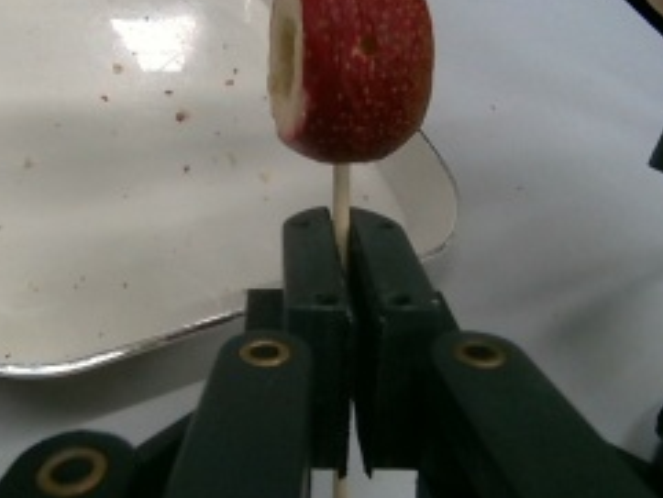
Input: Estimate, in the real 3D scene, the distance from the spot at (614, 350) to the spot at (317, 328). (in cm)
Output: 16.2 centimetres
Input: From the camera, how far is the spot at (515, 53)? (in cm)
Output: 30.6 centimetres
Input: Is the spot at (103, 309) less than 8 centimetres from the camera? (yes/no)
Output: No
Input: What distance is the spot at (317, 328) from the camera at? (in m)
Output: 0.076 metres
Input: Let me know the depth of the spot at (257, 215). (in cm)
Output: 16.2 centimetres
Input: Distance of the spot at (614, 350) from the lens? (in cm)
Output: 20.5 centimetres
